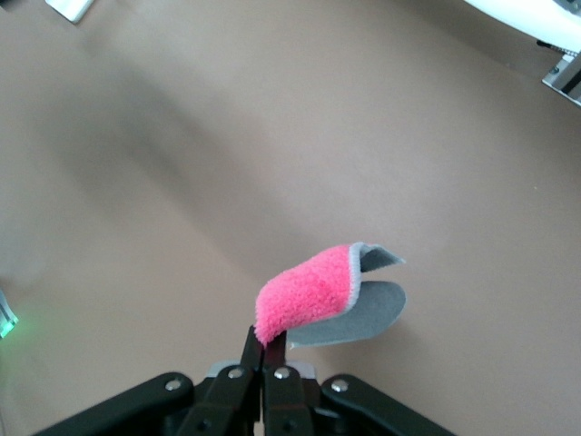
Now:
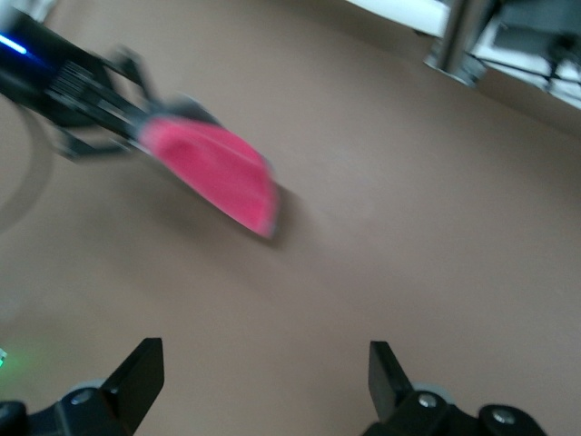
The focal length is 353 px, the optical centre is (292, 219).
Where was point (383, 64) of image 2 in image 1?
[493, 75]
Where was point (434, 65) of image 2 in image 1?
[553, 85]
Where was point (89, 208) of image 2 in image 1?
[130, 177]
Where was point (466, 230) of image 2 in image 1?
[564, 284]
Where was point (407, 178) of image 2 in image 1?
[500, 211]
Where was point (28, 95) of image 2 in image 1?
moved
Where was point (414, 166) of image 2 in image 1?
[511, 199]
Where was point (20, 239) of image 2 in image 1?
[51, 197]
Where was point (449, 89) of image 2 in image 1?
[570, 117]
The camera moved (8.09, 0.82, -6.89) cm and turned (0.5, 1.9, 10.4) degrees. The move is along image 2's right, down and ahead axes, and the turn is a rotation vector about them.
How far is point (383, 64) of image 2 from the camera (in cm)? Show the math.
Same point in image 1: (493, 75)
Lens distortion: small
With the camera's turn undone = (493, 75) rotated by (-0.5, -1.9, -10.4) degrees = (449, 49)
Parallax in x = 449 − 383 = 66 px
Pixels from centre = 449 − 292 = 157 px
Depth = (focal length × move right − pixels from centre × move ahead) / parallax = (353 × 8.09 − 157 × (-6.89)) / 66 = (2855.77 − (-1081.73)) / 66 = 3937.5 / 66 = 59.7 cm
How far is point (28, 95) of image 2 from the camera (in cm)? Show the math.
Same point in image 1: it moved, so can't triangulate
Depth by eye ≈ 33.5 cm
